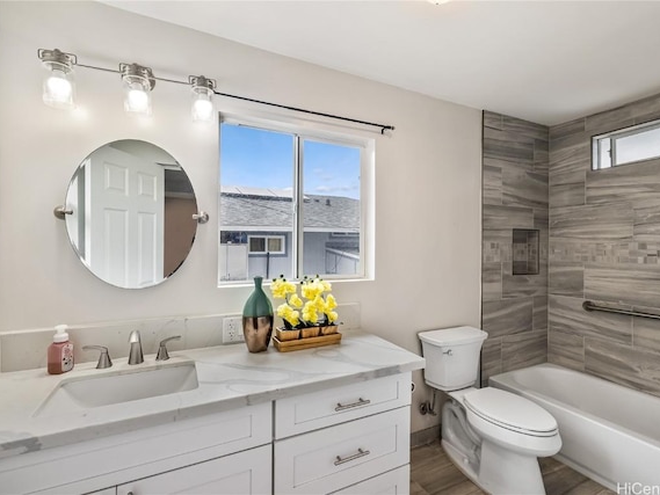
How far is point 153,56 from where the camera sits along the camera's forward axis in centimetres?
148

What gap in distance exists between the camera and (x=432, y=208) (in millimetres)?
2151

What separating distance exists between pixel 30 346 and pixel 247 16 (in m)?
1.60

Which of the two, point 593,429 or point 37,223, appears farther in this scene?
point 593,429

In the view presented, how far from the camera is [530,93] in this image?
209cm

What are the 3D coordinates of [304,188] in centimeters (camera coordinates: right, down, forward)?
(-15, -34, 192)

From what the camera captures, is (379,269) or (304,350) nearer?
(304,350)

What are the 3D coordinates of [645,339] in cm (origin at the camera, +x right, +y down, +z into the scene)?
(210, 61, 210)

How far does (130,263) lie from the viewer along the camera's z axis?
56.6 inches

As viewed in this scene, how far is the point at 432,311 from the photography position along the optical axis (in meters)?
2.16

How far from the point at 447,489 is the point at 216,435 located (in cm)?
144

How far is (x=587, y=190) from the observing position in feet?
7.91

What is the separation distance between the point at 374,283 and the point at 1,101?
1803mm

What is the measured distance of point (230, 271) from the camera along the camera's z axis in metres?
1.73

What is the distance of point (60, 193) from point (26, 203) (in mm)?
114

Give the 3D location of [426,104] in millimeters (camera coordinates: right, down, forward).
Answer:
(636, -939, 2137)

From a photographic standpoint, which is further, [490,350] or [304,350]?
[490,350]

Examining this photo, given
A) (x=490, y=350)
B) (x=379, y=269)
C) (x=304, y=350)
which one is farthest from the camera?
(x=490, y=350)

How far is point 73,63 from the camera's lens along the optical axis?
4.28 feet

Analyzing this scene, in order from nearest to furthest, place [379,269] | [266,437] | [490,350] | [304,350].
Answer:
1. [266,437]
2. [304,350]
3. [379,269]
4. [490,350]

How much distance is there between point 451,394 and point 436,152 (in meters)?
1.55

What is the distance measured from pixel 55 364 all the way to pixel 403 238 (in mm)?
1751

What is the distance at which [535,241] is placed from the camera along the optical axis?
2.64 metres
